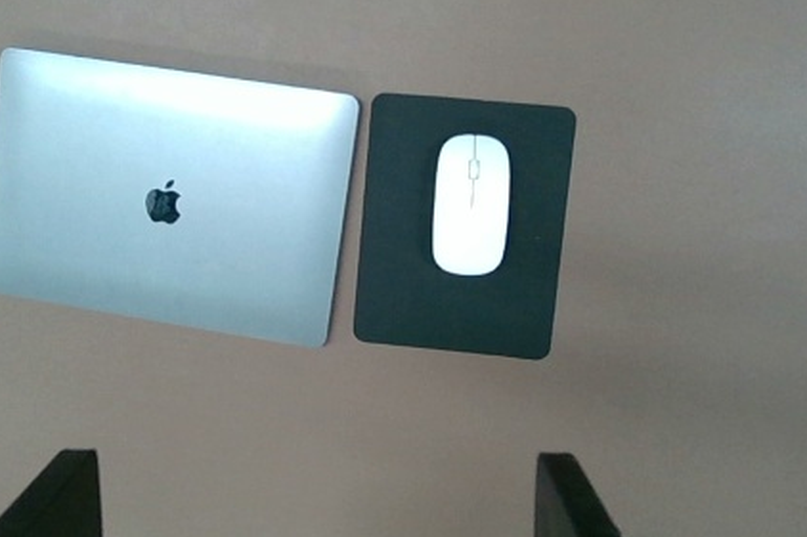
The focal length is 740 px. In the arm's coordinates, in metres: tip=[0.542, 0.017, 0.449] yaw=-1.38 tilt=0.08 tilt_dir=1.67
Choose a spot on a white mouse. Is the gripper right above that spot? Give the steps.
White mouse: pixel (471, 203)
Where the gripper would land: (395, 241)
Gap right in the image ≈ 0.060 m
Gap up in the image ≈ 0.032 m
Image right, in the arm's axes = (cos(yaw), sin(yaw)) = (cos(-1.38), sin(-1.38)) = (0.190, -0.982)
Image up, in the arm's axes = (-sin(yaw), cos(yaw)) = (0.982, 0.190)
Move = gap right × image right + gap up × image up = 0.060 × (0.190, -0.982) + 0.032 × (0.982, 0.190) = (0.043, -0.053) m
Goal = tip + move = (0.542, 0.017) + (0.043, -0.053) = (0.585, -0.036) m
Length of the move = √(0.043² + (-0.053)²) = 0.068 m
Lined up (within 0.02 m)? 0.068 ≥ 0.02, so no
